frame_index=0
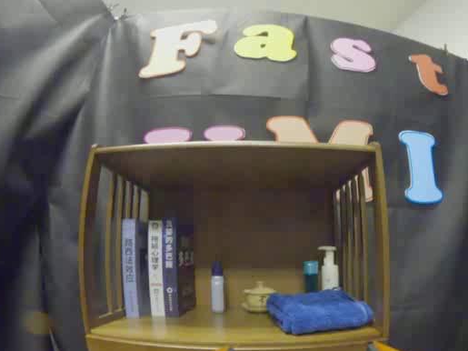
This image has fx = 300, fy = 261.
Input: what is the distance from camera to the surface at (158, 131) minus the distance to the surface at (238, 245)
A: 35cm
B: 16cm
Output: B
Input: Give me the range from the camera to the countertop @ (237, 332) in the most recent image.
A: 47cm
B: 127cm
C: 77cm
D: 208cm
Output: A
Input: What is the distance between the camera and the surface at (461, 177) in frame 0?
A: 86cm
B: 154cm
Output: A
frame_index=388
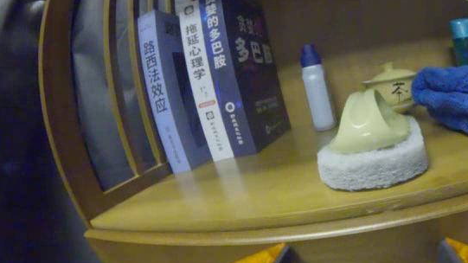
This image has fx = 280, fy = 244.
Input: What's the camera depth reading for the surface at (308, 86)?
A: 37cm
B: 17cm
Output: A
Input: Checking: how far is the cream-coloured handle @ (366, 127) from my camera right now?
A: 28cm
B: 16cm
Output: B
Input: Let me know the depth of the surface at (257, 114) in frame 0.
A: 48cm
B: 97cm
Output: B
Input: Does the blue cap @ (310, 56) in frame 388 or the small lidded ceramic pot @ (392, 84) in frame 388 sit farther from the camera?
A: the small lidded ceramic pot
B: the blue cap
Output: B
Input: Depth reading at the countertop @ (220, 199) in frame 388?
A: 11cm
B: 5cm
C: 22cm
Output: C
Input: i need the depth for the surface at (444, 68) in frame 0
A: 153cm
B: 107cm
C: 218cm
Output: B
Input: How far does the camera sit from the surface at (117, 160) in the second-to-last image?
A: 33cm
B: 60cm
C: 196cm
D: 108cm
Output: B
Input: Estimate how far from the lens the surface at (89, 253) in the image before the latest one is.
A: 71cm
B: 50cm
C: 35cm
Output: B
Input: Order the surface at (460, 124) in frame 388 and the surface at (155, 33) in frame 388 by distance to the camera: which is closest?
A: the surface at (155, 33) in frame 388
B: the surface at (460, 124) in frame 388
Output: B
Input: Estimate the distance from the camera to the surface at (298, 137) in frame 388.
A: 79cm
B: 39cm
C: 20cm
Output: B
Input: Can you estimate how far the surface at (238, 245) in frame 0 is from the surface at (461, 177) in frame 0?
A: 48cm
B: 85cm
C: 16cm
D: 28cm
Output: B
